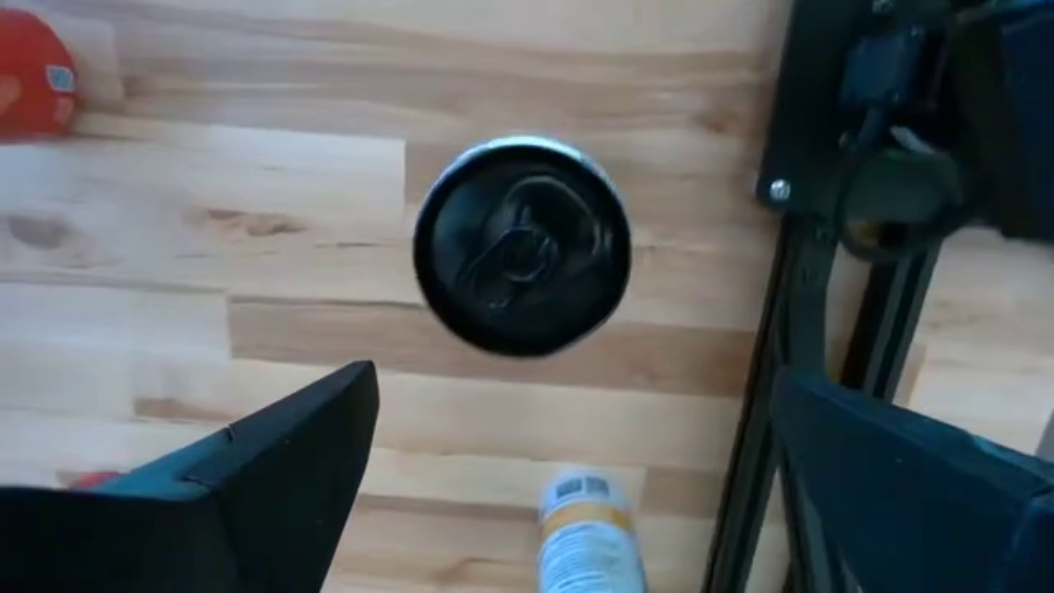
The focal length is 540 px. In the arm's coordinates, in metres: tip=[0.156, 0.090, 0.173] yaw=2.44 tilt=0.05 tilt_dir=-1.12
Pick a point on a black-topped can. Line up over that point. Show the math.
Black-topped can: at (519, 247)
Where the gripper would land: (584, 330)
Offset right in the image ≈ -0.017 m
Offset up in the image ≈ 0.021 m
Image right, in the arm's axes = (cos(yaw), sin(yaw)) = (cos(2.44), sin(2.44)) = (-0.764, 0.645)
Image up, in the arm's axes = (-sin(yaw), cos(yaw)) = (-0.645, -0.764)
Move = offset right × image right + offset up × image up = -0.017 × (-0.764, 0.645) + 0.021 × (-0.645, -0.764) = (-0.001, -0.027) m
Target = tip + move = (0.156, 0.090) + (-0.001, -0.027) = (0.155, 0.063) m
Length of the move = √((-0.001)² + (-0.027)²) = 0.027 m
Lined up before moving (within 0.02 m)? 0.027 ≥ 0.02, so no
